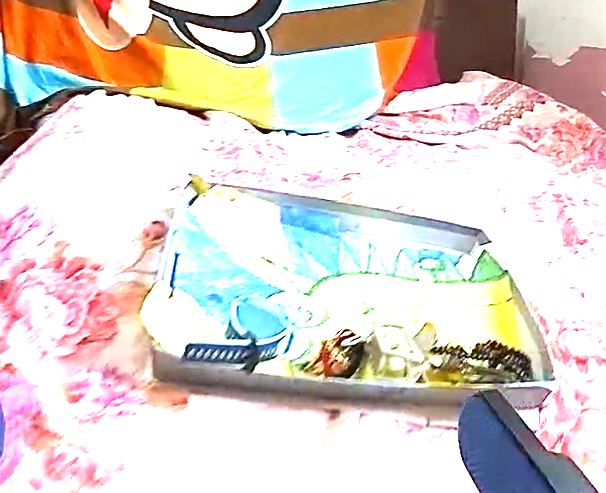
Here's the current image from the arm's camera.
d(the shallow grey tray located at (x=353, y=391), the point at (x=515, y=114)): 54 inches
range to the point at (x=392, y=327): 20 inches
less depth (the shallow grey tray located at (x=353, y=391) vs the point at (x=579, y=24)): the shallow grey tray located at (x=353, y=391)
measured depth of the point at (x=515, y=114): 60 inches
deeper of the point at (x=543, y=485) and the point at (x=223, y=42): the point at (x=223, y=42)
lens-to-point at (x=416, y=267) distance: 23 inches
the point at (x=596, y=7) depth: 60 inches
